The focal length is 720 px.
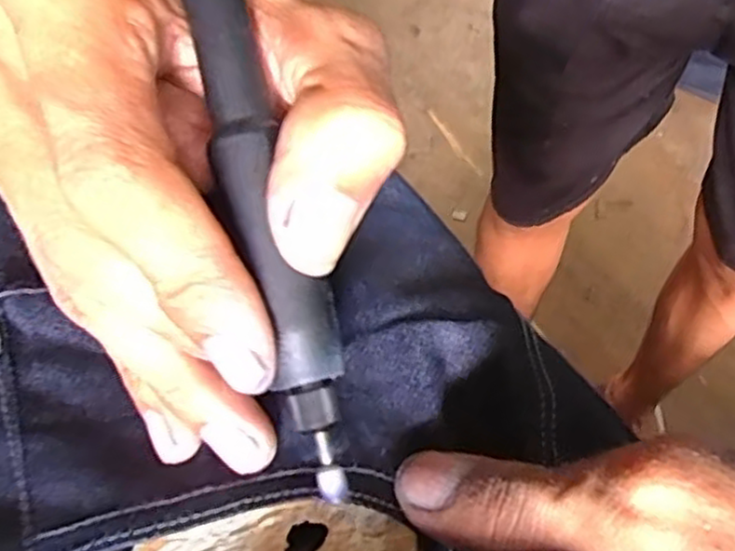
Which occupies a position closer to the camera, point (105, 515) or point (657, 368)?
point (105, 515)

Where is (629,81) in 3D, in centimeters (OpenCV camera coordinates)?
(20.8, -15.4, 54.9)

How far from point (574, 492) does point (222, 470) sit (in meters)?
0.095

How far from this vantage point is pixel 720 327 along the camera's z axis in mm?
758

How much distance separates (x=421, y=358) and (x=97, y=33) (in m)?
0.099

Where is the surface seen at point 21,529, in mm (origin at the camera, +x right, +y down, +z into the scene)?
(-77, 59, 179)

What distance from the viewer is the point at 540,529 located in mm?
136

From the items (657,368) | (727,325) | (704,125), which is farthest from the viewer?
(704,125)

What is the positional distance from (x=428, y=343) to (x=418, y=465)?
0.036 m

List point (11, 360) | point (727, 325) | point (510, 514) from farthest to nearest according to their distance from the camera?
point (727, 325)
point (11, 360)
point (510, 514)

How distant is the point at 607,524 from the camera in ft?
0.390

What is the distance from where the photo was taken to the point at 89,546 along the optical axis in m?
0.174

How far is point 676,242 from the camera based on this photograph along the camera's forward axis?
4.274ft

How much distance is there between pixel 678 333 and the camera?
2.676 feet

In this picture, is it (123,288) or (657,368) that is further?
(657,368)

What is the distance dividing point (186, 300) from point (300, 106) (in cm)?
4.6

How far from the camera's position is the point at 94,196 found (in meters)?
0.146

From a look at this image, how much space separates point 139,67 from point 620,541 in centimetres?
13.0

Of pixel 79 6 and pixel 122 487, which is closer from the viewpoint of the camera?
pixel 79 6

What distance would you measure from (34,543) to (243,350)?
7.0cm

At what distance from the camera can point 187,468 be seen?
0.624 feet

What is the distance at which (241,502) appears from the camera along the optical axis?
0.581 ft

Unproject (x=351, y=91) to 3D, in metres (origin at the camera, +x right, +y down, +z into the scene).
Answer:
(-0.002, -0.038, 0.154)
